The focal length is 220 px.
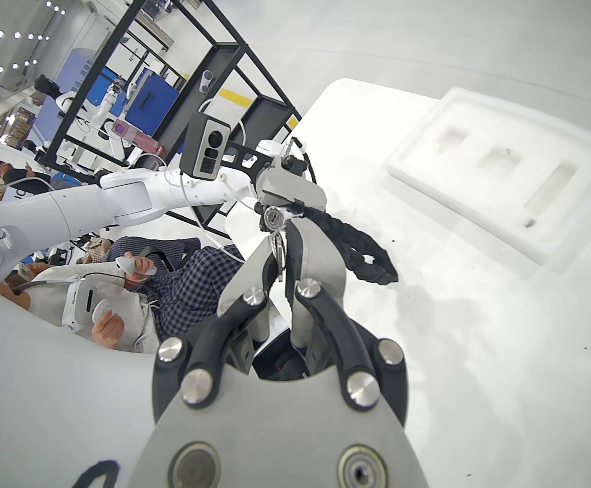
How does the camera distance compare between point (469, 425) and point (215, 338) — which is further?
point (469, 425)

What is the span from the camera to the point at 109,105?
2.364m

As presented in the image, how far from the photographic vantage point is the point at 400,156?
1.443ft

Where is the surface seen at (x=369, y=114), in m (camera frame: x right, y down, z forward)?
(0.210, -0.308, 0.556)

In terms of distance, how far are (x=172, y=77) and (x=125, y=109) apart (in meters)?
2.687

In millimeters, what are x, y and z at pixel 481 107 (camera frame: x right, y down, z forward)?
(357, -231, 374)

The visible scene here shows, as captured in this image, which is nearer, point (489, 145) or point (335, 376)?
point (335, 376)

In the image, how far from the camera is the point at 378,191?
1.592ft

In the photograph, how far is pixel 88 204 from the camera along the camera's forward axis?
36.8 cm

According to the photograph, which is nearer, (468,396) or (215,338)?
(215,338)

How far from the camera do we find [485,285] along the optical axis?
334 mm

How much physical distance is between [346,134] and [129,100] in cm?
191.4

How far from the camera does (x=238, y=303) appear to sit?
0.270ft

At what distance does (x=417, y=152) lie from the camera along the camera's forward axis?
427mm

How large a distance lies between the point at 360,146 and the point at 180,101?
0.989 m

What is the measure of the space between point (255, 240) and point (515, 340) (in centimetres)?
57.6

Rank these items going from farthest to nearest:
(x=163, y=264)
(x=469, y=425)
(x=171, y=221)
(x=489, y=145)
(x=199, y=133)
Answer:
(x=171, y=221) > (x=163, y=264) > (x=489, y=145) > (x=469, y=425) > (x=199, y=133)

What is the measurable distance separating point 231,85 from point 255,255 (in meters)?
2.917

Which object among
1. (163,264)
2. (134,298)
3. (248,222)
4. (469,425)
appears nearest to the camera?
(469,425)

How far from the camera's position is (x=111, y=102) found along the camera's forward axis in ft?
7.725

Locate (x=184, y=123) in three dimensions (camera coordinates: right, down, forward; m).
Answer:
(-0.452, -0.483, 0.948)

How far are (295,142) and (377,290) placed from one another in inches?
12.30

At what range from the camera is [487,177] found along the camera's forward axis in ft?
1.143
